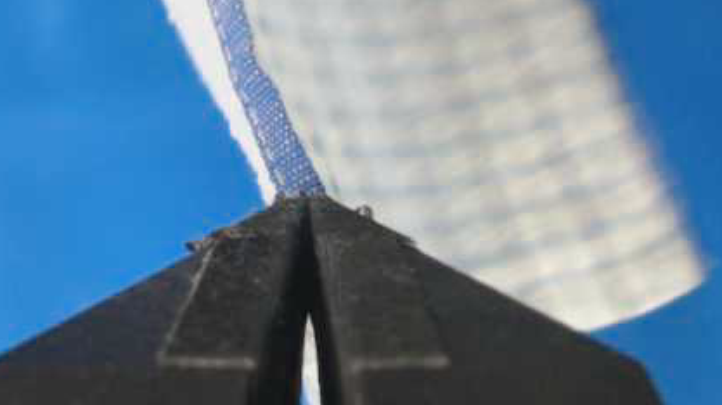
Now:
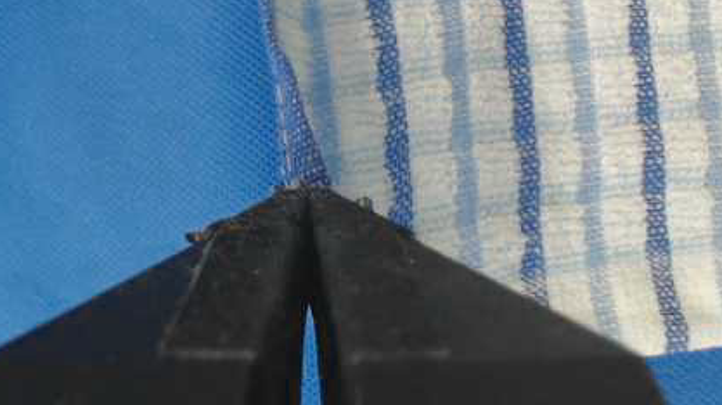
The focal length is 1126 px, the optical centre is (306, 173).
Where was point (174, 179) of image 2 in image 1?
out of view
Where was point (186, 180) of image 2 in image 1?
out of view
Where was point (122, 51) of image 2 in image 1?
out of view
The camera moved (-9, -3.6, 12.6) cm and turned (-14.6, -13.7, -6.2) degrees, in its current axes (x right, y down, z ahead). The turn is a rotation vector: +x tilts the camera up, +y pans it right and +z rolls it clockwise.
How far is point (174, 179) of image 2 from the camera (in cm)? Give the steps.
Same point in image 1: out of view, so can't triangulate
Depth: about 23.4 cm
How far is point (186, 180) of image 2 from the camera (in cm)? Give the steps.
Same point in image 1: out of view, so can't triangulate
Depth: about 23.4 cm
